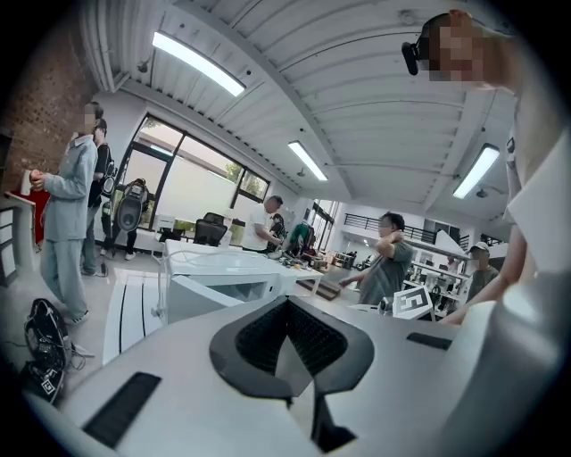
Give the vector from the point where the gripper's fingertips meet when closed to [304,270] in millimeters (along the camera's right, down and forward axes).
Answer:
(274, 560, 1840)

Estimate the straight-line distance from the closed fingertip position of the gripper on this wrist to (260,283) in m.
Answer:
0.427

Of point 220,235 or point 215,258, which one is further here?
point 220,235

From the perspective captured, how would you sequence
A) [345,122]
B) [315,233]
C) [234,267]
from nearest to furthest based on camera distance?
1. [234,267]
2. [345,122]
3. [315,233]

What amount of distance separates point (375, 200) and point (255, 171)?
342.9 centimetres

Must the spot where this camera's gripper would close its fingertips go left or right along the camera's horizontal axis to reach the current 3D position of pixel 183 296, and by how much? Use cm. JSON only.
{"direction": "left", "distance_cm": 22.3}

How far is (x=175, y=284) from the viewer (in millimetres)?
221

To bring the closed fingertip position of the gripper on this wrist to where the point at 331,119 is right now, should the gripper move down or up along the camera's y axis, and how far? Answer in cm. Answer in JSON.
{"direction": "up", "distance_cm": 161.2}

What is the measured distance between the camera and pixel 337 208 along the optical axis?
16.690 ft

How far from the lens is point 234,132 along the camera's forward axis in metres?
2.432

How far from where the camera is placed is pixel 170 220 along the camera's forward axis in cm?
213.9

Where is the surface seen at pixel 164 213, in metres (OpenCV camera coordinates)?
(-2.544, -0.338, 2.264)

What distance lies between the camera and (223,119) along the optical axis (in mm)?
2022

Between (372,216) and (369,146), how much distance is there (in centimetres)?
357.8

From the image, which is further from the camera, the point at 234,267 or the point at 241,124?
the point at 241,124

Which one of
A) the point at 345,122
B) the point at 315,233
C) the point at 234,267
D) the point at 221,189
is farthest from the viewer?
the point at 315,233

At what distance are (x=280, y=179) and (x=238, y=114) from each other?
2.221 meters

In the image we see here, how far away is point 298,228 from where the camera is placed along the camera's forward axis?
15.896 ft

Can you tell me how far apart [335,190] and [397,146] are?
7.988ft

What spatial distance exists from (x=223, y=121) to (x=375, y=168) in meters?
3.109

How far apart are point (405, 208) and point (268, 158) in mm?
3768

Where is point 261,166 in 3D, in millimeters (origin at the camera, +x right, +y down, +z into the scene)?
(-639, -1699, 3384)

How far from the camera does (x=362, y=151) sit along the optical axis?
192.7 centimetres

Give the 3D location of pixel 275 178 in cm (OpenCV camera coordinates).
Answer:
(-32.1, -155.8, 396.2)

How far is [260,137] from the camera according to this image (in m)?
2.423

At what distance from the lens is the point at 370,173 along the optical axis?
2423 millimetres

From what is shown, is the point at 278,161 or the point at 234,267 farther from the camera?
the point at 278,161
